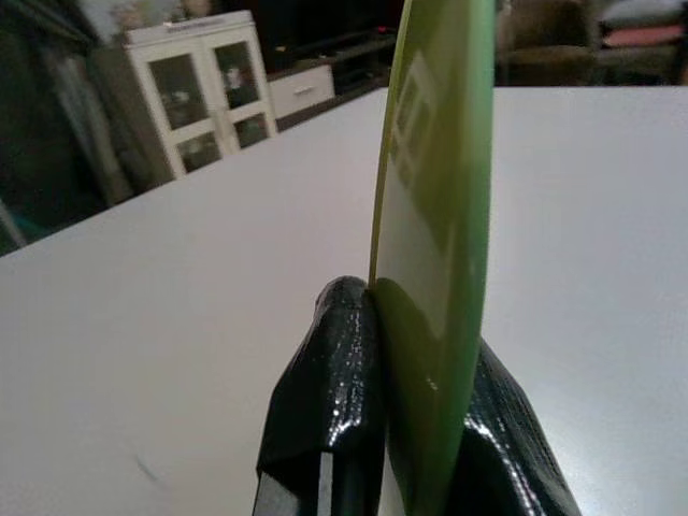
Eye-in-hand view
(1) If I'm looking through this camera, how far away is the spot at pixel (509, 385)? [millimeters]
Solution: 69mm
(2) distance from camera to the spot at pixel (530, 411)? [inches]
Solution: 2.7in
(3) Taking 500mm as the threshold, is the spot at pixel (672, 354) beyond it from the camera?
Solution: Nope
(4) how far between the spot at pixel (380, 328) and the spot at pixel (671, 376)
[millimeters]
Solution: 242mm
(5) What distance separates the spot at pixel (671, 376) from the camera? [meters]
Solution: 0.239m
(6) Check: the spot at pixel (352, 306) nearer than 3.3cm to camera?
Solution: Nope
